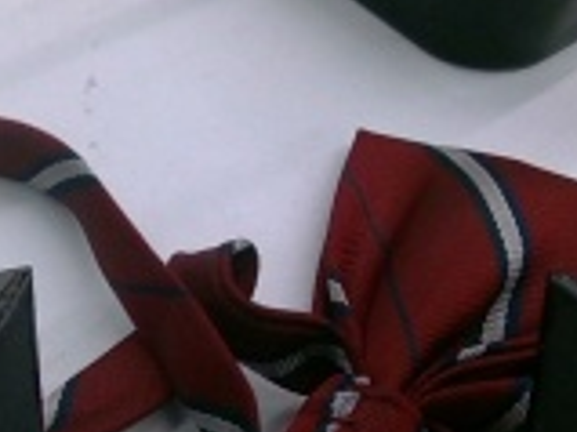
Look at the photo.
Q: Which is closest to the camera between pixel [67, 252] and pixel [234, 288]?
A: pixel [234, 288]
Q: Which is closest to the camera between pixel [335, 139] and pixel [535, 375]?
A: pixel [535, 375]
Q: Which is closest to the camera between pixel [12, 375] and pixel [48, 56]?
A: pixel [12, 375]
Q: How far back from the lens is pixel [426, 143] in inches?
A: 5.8
